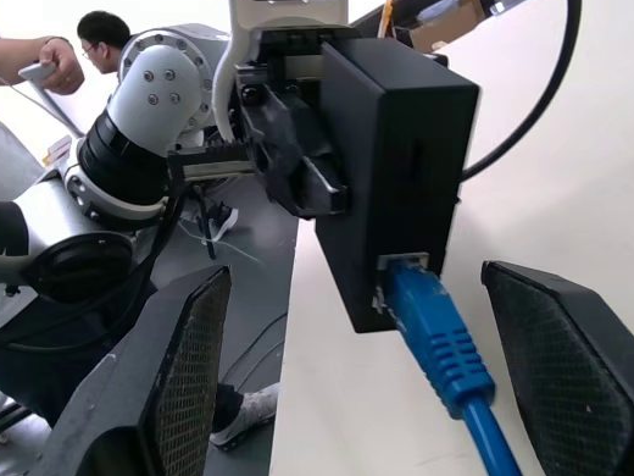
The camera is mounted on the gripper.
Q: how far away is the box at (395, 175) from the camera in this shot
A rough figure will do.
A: ~10cm
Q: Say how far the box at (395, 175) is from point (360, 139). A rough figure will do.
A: ~1cm
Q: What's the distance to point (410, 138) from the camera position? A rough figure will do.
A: ~10cm
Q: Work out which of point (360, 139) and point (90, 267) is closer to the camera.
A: point (360, 139)
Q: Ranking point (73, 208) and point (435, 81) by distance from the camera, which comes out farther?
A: point (73, 208)
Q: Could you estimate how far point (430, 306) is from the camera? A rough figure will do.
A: ~9cm
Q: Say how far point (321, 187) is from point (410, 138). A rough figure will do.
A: ~3cm
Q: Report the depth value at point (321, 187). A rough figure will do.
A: ~12cm
